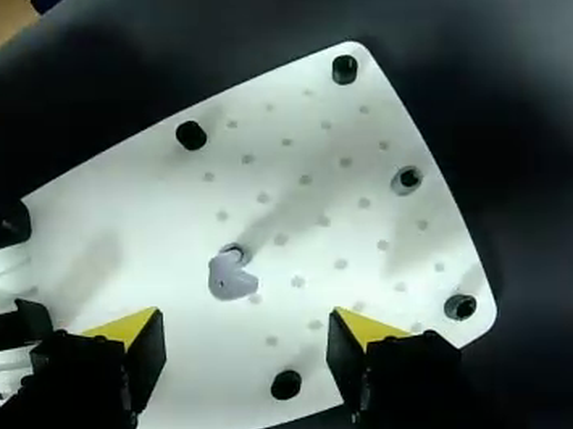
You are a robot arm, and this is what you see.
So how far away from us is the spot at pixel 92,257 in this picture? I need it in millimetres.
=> 154
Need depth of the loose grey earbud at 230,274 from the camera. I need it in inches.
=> 4.6
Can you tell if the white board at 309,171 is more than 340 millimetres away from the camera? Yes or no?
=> No.
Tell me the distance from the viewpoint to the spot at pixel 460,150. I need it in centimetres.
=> 15.5
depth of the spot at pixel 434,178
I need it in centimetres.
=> 14.8
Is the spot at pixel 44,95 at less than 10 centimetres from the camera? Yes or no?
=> No.
